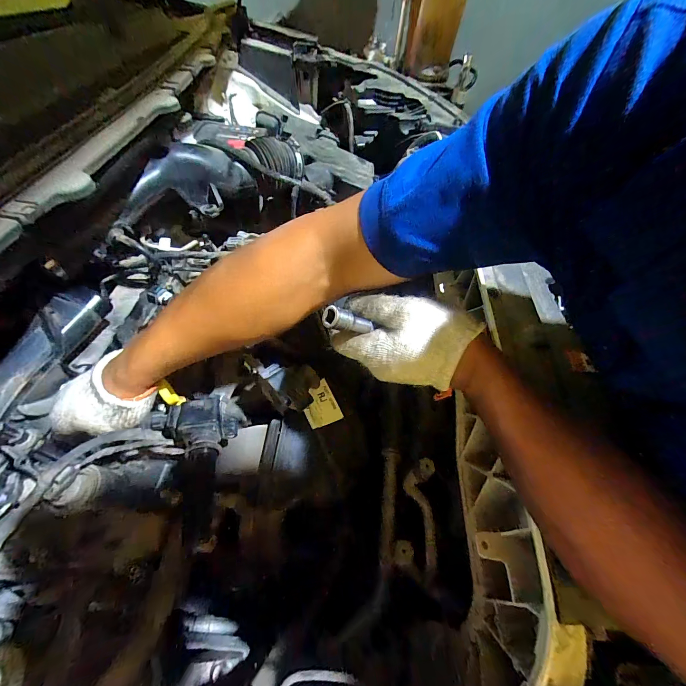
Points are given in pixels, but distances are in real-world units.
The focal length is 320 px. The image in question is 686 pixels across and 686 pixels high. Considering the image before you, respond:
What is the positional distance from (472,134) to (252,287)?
20.1 cm

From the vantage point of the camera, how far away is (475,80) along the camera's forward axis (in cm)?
161.4

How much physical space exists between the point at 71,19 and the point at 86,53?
44 mm

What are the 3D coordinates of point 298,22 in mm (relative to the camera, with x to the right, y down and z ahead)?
(-270, -1930, 1921)

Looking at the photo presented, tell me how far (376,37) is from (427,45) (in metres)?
0.372

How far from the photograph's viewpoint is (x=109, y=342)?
1.461 feet

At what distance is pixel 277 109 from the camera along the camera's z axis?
3.091ft

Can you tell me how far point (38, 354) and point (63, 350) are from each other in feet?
0.075

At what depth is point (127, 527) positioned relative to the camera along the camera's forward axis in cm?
32.3

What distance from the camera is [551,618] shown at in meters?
0.215

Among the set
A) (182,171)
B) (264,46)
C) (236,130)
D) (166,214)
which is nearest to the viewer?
(182,171)

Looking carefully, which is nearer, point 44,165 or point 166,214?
point 44,165

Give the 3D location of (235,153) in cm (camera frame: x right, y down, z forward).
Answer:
(-18.9, -33.4, 56.1)

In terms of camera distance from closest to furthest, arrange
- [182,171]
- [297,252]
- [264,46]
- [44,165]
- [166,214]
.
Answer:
[297,252] < [44,165] < [182,171] < [166,214] < [264,46]

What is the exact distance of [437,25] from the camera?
64.74 inches

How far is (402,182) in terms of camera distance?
0.236 m

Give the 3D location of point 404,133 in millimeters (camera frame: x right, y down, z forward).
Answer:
(157, -538, 820)

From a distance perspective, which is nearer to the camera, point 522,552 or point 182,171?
point 522,552

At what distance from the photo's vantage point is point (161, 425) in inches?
14.23

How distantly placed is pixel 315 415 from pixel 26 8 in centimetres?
69.5

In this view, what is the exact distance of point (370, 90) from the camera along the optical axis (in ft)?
2.760

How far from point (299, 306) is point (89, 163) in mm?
276
